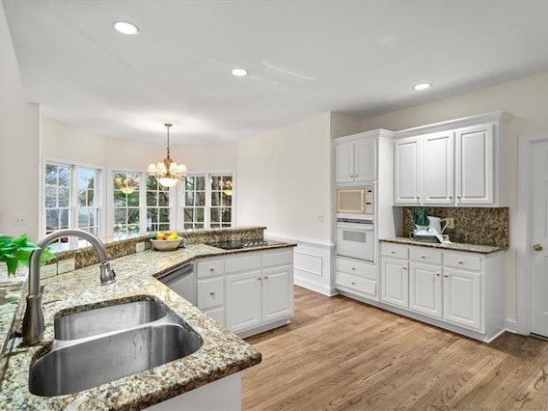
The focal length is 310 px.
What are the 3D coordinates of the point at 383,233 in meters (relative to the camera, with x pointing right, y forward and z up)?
(1.40, 3.91, -0.36)

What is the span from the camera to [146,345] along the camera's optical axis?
133 cm

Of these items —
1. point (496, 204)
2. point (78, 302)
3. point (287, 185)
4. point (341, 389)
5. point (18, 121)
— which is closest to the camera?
point (78, 302)

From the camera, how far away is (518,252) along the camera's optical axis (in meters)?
3.18

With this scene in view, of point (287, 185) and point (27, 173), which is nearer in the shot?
point (27, 173)

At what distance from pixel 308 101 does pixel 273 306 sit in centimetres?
254

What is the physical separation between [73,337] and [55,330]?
108mm

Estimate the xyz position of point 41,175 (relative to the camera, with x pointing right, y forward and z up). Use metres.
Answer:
(-3.45, 4.50, 0.45)

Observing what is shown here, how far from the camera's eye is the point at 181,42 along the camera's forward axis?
245 centimetres

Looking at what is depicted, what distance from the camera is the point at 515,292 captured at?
127 inches

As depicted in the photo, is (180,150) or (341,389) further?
(180,150)

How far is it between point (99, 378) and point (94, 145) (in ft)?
17.8

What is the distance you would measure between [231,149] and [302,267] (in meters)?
3.13

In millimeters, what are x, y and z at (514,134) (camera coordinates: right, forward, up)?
(2498, 3184, 736)

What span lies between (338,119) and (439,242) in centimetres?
216

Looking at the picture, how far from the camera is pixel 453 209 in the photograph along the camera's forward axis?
12.1 feet

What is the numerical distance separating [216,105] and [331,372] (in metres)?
3.34

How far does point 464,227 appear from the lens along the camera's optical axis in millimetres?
3603

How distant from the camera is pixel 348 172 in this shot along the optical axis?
4229mm

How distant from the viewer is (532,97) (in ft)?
10.1

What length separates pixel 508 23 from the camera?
221 cm

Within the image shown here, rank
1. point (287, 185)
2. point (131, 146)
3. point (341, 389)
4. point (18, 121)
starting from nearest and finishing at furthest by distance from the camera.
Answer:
point (341, 389), point (18, 121), point (287, 185), point (131, 146)

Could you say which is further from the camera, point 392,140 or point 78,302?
point 392,140
